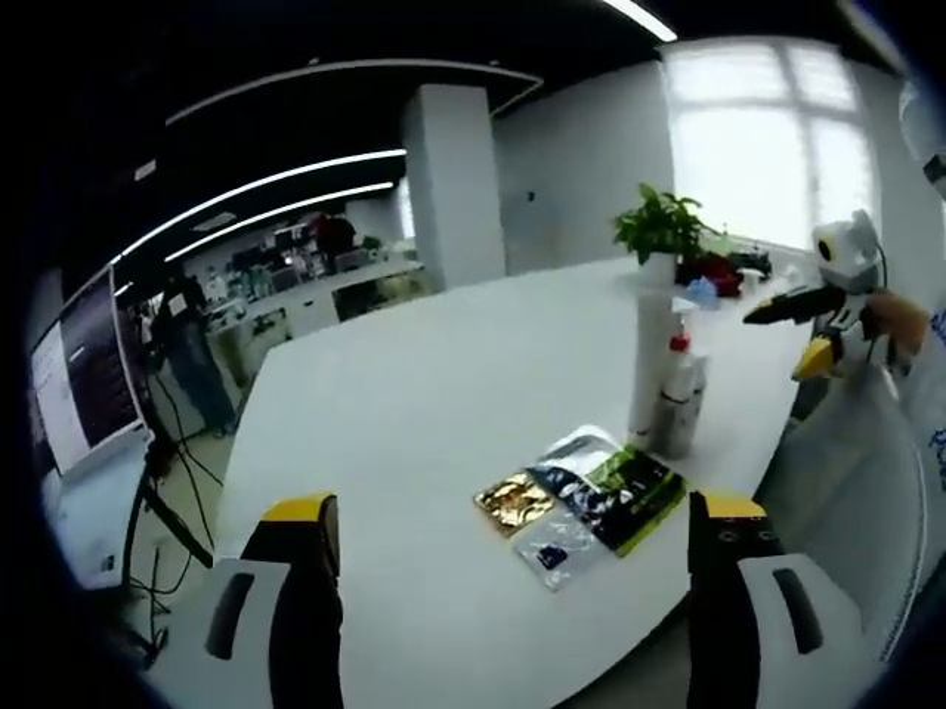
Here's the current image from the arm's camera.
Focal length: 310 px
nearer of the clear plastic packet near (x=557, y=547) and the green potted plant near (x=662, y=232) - The clear plastic packet.
